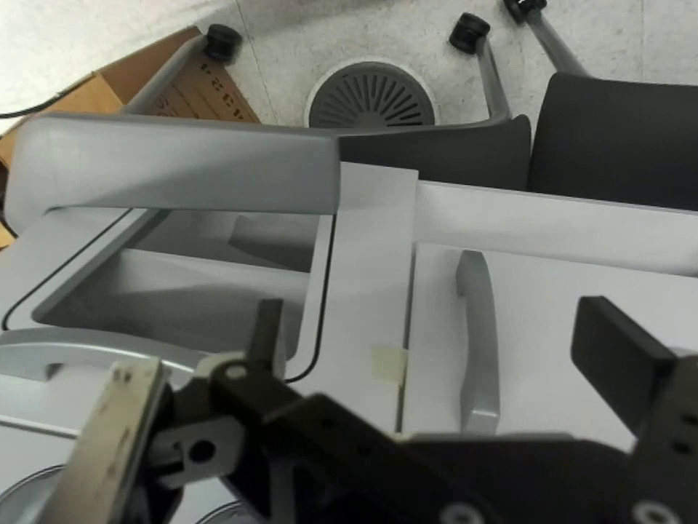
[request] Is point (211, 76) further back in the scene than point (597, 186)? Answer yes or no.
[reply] yes
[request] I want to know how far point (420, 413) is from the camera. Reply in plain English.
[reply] Looking through the camera, point (420, 413) is about 260 millimetres away.
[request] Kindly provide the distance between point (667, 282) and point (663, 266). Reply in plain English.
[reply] The distance of point (667, 282) from point (663, 266) is about 120 millimetres.
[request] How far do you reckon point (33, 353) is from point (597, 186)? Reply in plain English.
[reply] The distance from point (33, 353) to point (597, 186) is 454 millimetres.
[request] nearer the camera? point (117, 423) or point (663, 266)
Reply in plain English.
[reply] Comparing point (117, 423) and point (663, 266), the smaller distance from the camera belongs to point (117, 423).
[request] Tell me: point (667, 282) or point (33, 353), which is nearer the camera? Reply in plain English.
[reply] From the camera's viewpoint, the closer of point (667, 282) and point (33, 353) is point (33, 353).
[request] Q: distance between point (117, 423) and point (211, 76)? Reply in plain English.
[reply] The real-world distance between point (117, 423) and point (211, 76) is approximately 897 millimetres.
